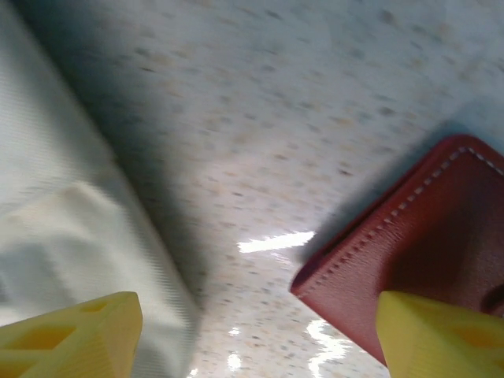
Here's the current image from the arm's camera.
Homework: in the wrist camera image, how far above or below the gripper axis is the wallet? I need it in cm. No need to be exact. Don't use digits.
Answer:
Two centimetres up.
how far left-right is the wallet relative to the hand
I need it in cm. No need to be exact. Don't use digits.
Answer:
Five centimetres to the right.
